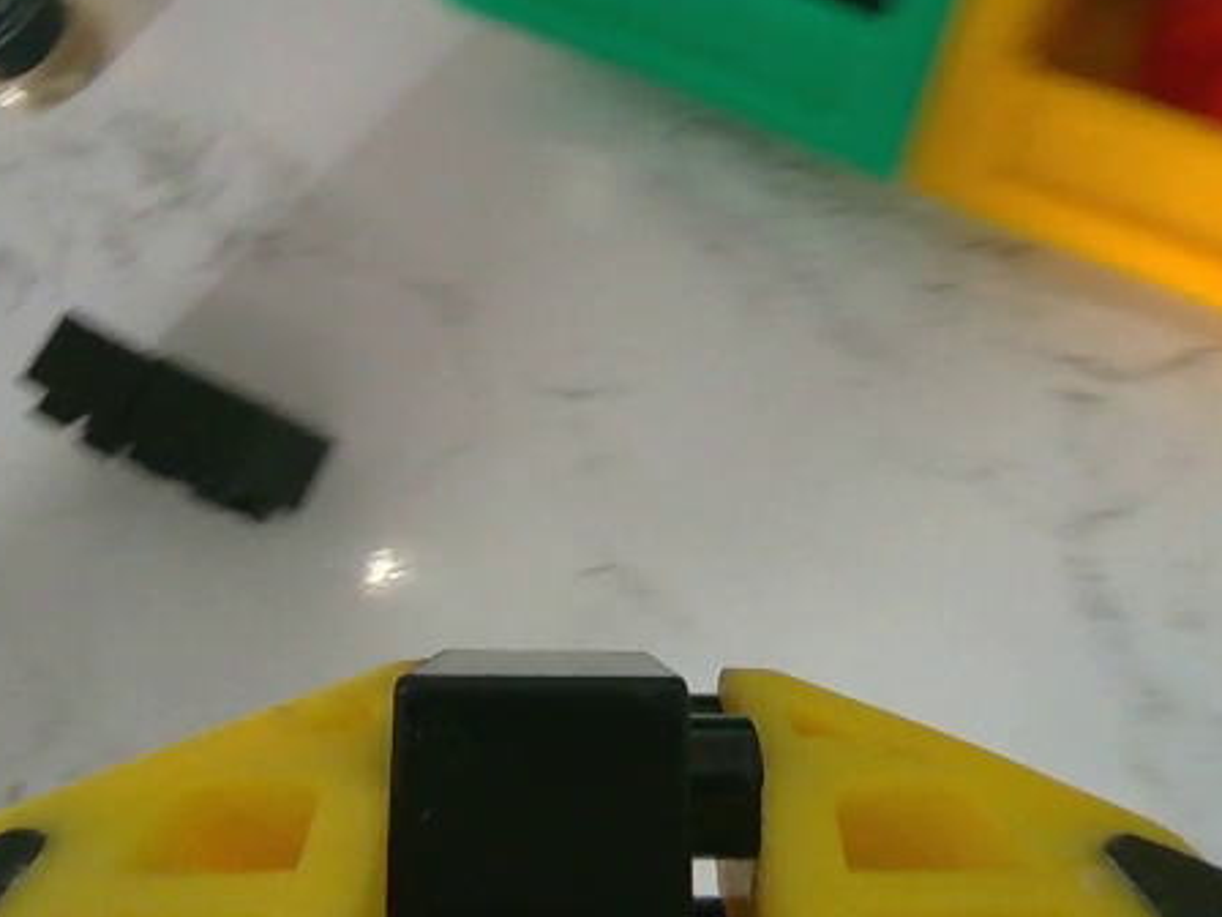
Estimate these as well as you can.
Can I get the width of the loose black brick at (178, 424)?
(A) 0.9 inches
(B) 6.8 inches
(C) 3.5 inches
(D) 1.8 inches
(A) 0.9 inches
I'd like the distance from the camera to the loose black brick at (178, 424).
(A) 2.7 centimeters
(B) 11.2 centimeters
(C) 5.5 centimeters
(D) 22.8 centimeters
(D) 22.8 centimeters
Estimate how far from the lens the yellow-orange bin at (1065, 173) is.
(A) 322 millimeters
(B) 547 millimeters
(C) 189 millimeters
(C) 189 millimeters
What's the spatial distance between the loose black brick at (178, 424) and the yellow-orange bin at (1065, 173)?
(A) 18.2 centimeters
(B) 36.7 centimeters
(A) 18.2 centimeters
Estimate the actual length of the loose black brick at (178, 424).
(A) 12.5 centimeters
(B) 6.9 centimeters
(B) 6.9 centimeters
